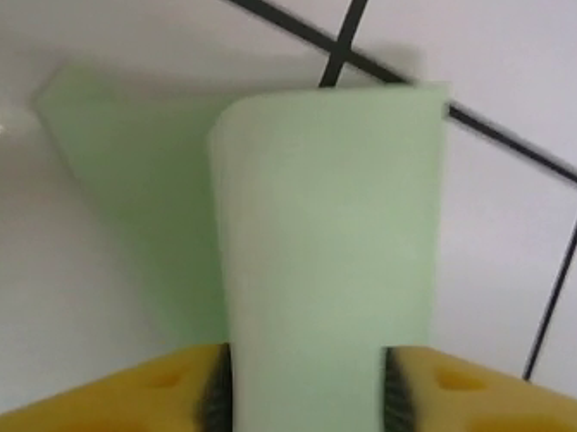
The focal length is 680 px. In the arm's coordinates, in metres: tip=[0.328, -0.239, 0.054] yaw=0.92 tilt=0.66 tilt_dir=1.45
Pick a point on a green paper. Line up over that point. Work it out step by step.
Green paper: at (328, 176)
Going straight down, the gripper lands at: (176, 276)
Error right in the image ≈ 0.033 m
Error up in the image ≈ 0.016 m
Image right, in the arm's axes = (cos(yaw), sin(yaw)) = (cos(0.92), sin(0.92)) = (0.606, 0.796)
Image up, in the arm's axes = (-sin(yaw), cos(yaw)) = (-0.796, 0.606)
Move = error right × image right + error up × image up = 0.033 × (0.606, 0.796) + 0.016 × (-0.796, 0.606) = (0.007, 0.036) m
Goal = tip + move = (0.328, -0.239) + (0.007, 0.036) = (0.335, -0.203) m
Length of the move = √(0.007² + 0.036²) = 0.037 m
Lined up before the move (within 0.02 m)? 0.037 ≥ 0.02, so no
